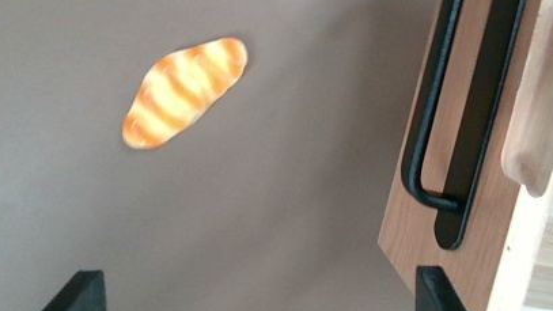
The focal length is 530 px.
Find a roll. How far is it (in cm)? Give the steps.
Position in the image: (185, 90)
Endpoints: (125, 142), (231, 37)
Apparent size = √((231 − 125)² + (142 − 37)²) = 149 px
Actual size ≈ 13.7 cm
Distance from the camera = focal length × actual size ÷ apparent size = 530 × 13.7 ÷ 149 = 48.7 cm
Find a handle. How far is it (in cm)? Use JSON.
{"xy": [476, 42], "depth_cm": 29.4}
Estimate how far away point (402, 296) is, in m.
0.56
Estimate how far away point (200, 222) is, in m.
0.52
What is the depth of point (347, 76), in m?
0.53
